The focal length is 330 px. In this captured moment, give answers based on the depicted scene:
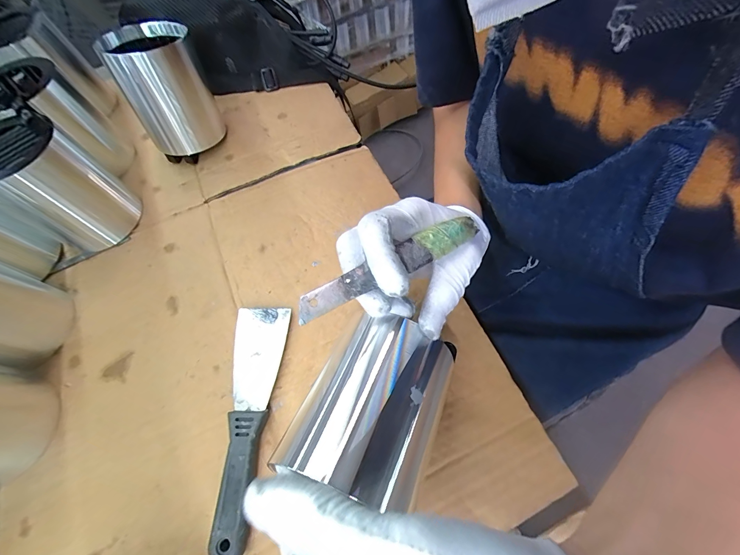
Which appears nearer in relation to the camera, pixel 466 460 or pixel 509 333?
pixel 466 460

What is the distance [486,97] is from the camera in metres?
0.227

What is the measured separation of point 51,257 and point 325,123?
0.351 metres

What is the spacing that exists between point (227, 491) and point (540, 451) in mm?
243

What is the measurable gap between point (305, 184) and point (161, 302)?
19.9cm

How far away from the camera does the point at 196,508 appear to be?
262mm

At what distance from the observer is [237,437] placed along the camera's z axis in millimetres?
268

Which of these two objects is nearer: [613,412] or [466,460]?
[466,460]

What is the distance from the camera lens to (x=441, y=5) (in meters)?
0.284

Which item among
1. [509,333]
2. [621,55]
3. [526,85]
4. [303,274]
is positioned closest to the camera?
[621,55]

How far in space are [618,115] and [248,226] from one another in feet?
1.130

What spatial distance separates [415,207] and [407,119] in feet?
4.921

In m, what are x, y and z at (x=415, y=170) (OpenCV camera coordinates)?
(0.202, -0.470, 1.438)

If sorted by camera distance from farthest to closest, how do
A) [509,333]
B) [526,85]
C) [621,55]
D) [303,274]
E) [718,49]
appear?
[509,333] > [303,274] > [526,85] > [621,55] > [718,49]

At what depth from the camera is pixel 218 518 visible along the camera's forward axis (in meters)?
0.245

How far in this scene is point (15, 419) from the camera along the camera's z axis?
0.912 feet

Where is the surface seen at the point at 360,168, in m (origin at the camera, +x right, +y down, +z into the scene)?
(-0.011, -0.133, 0.403)

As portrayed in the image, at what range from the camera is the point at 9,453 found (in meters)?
0.273

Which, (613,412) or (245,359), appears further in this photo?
(613,412)

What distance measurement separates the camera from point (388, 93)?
149.2 cm

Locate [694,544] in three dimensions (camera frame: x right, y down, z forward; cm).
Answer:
(12.8, 10.5, 12.9)

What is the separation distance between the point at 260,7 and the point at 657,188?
502 millimetres

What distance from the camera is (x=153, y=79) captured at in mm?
359
